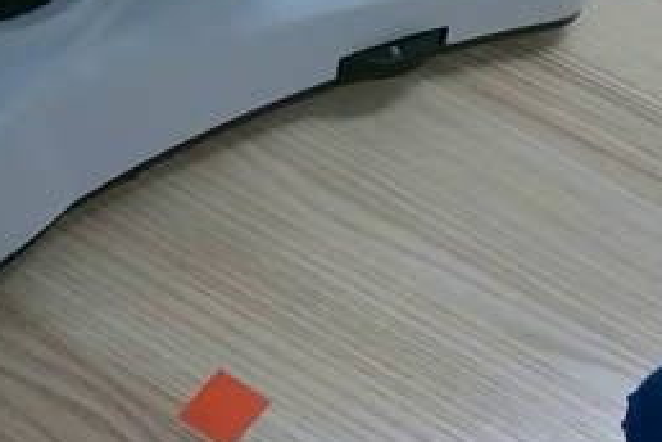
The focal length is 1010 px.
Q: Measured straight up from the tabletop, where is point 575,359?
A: 0.0 cm
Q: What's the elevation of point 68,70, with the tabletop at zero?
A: 6.1 cm
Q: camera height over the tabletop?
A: 27.3 cm
